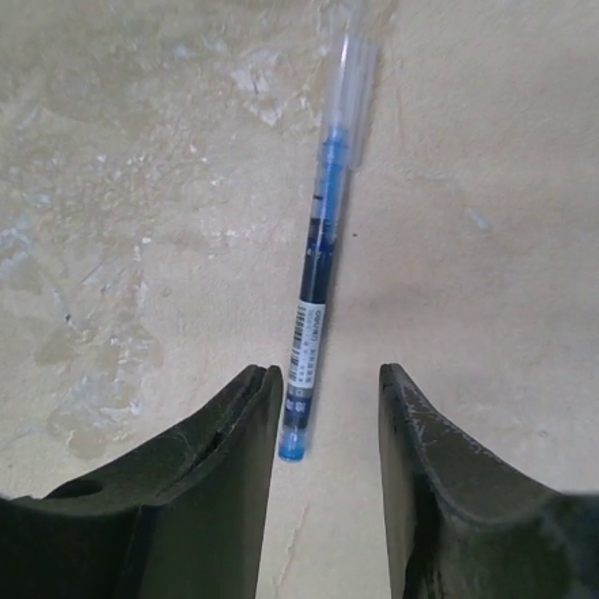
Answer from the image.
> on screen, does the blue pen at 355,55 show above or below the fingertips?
Above
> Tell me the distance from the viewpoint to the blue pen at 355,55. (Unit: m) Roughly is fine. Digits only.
0.19
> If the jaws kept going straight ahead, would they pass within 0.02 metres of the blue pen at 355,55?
No
